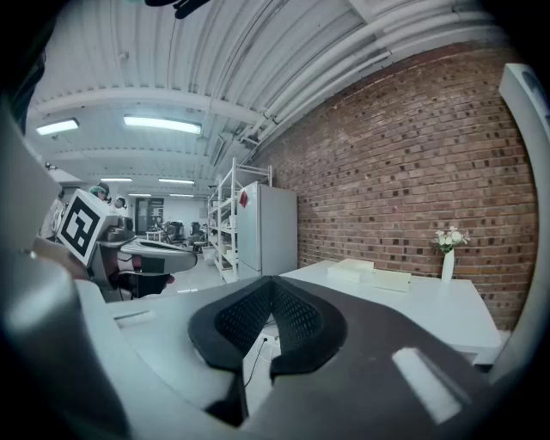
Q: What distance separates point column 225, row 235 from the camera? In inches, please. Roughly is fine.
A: ~100 inches
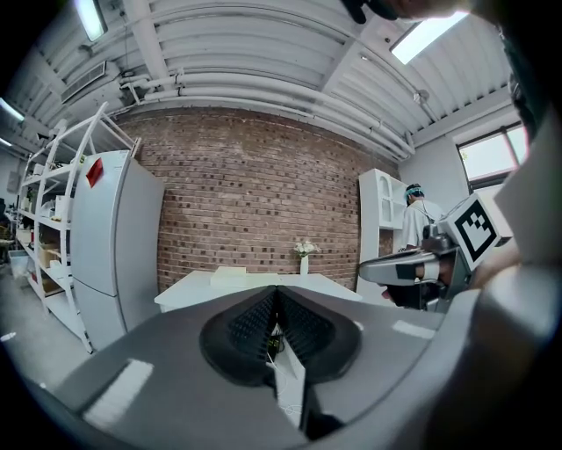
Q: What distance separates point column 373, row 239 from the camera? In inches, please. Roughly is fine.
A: ~51 inches
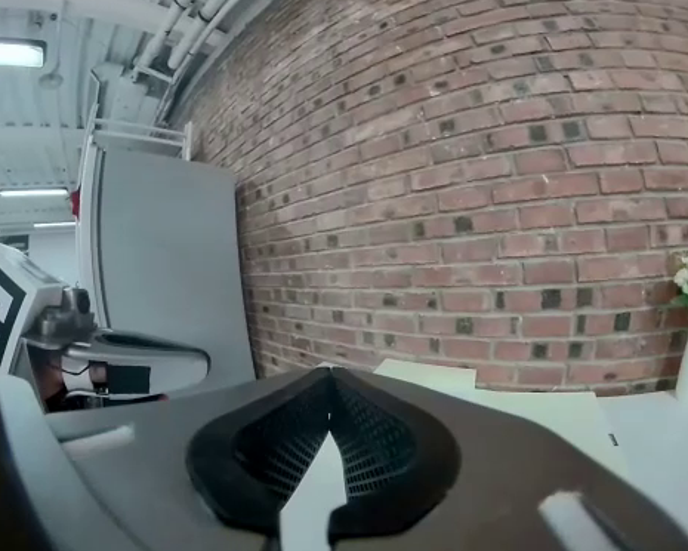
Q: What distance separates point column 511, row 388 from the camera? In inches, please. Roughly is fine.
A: ~18 inches
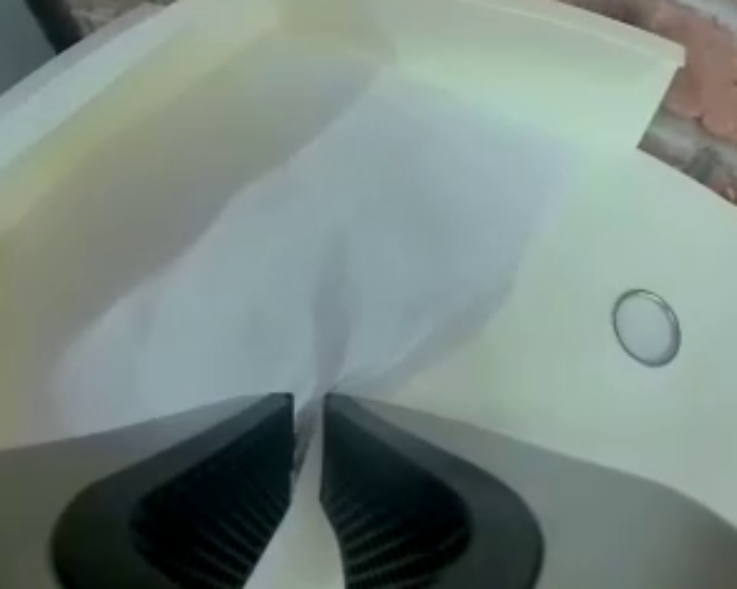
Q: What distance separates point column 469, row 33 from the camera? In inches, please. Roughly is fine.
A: ~6 inches
